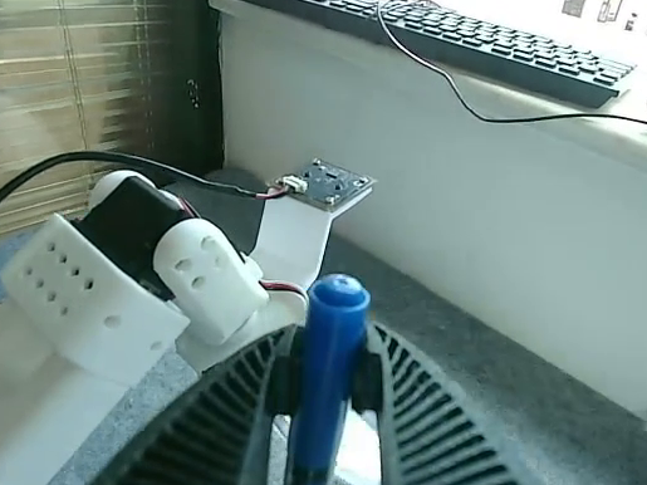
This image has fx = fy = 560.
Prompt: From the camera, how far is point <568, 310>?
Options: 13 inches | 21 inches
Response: 21 inches

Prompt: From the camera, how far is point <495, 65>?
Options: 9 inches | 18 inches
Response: 18 inches

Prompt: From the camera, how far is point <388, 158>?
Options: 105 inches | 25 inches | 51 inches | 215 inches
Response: 25 inches

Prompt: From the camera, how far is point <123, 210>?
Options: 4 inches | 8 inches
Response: 8 inches

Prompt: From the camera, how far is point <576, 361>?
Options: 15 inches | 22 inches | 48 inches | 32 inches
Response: 22 inches

